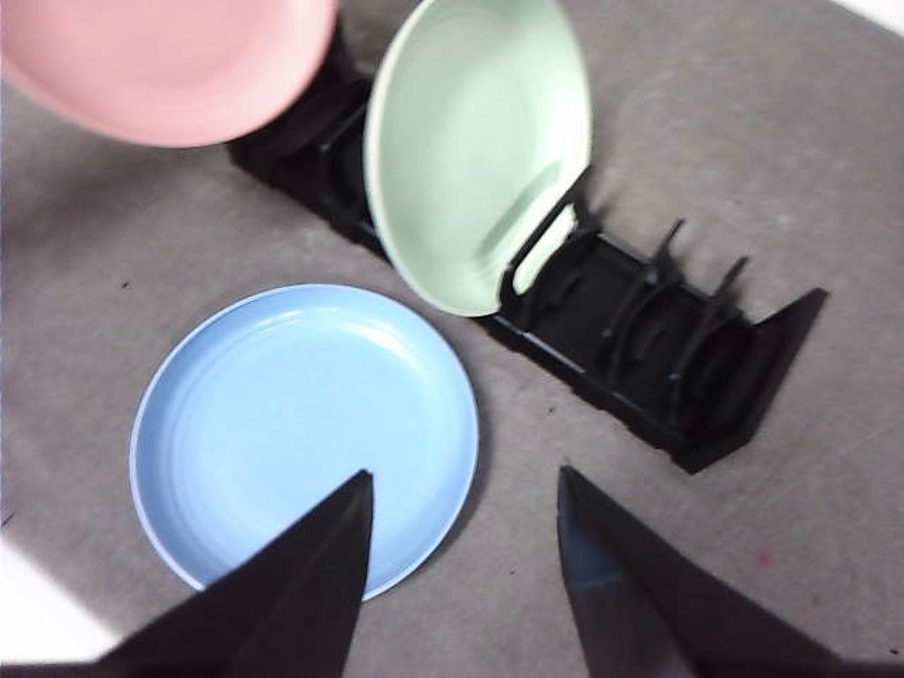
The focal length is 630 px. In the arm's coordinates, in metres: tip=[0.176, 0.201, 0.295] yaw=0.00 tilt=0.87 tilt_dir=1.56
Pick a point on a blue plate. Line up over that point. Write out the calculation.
Blue plate: at (308, 384)
Where the gripper would land: (450, 618)
Gap right in the picture: about -0.095 m
Gap up in the picture: about 0.136 m
Picture right, in the arm's axes = (cos(yaw), sin(yaw)) = (cos(0.00), sin(0.00)) = (1.000, 0.000)
Picture up, in the arm's axes = (-sin(yaw), cos(yaw)) = (0.000, 1.000)
Move = gap right * picture right + gap up * picture up = -0.095 * (1.000, 0.000) + 0.136 * (0.000, 1.000) = (-0.095, 0.136) m
Target = tip + move = (0.176, 0.201) + (-0.095, 0.136) = (0.081, 0.337) m
Distance to move = sqrt((-0.095)^2 + 0.136^2) = 0.166 m
Lined up already (within 0.02 m)? 0.166 >= 0.02, so no
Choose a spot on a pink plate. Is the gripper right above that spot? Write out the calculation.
Pink plate: at (146, 71)
Where the gripper would land: (450, 618)
Gap right in the picture: about -0.173 m
Gap up in the picture: about 0.258 m
Picture right, in the arm's axes = (cos(yaw), sin(yaw)) = (cos(0.00), sin(0.00)) = (1.000, 0.000)
Picture up, in the arm's axes = (-sin(yaw), cos(yaw)) = (0.000, 1.000)
Move = gap right * picture right + gap up * picture up = -0.173 * (1.000, 0.000) + 0.258 * (0.000, 1.000) = (-0.173, 0.258) m
Target = tip + move = (0.176, 0.201) + (-0.173, 0.258) = (0.003, 0.459) m
Distance to move = sqrt((-0.173)^2 + 0.258^2) = 0.311 m
Lined up (within 0.02 m)? 0.311 >= 0.02, so no
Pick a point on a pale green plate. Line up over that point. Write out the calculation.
Pale green plate: at (478, 130)
Where the gripper would land: (450, 618)
Gap right in the picture: about 0.010 m
Gap up in the picture: about 0.279 m
Picture right, in the arm's axes = (cos(yaw), sin(yaw)) = (cos(0.00), sin(0.00)) = (1.000, 0.000)
Picture up, in the arm's axes = (-sin(yaw), cos(yaw)) = (0.000, 1.000)
Move = gap right * picture right + gap up * picture up = 0.010 * (1.000, 0.000) + 0.279 * (0.000, 1.000) = (0.010, 0.279) m
Target = tip + move = (0.176, 0.201) + (0.010, 0.279) = (0.186, 0.480) m
Distance to move = sqrt(0.010^2 + 0.279^2) = 0.279 m
Lined up already (within 0.02 m)? 0.279 >= 0.02, so no
